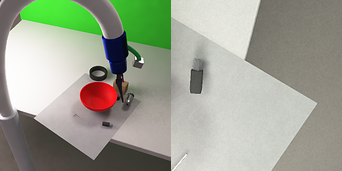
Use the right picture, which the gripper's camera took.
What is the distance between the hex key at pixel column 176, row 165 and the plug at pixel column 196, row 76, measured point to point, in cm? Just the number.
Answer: 13.9
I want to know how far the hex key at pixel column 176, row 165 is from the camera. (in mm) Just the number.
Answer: 383
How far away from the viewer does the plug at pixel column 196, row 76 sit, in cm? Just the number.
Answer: 34.7
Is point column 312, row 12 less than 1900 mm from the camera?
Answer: yes
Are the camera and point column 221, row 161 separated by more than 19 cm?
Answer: yes
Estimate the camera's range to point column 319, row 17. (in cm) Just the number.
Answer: 110.1
